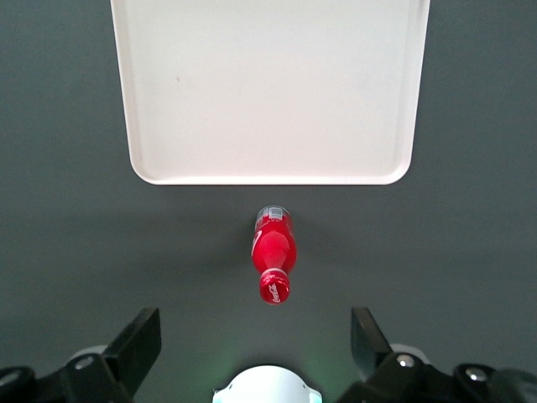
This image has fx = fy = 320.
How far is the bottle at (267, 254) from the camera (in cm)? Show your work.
True span ≈ 4.8 cm
Edge pixels: (252, 252), (295, 258)
Apparent span = √((295 − 252)² + (258 − 252)²) = 43 px
Depth = focal length × true span ÷ apparent span = 320 × 4.8 ÷ 43 = 35.7 cm
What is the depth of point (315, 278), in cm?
50.0
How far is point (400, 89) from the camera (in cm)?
42.3
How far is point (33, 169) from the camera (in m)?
0.440
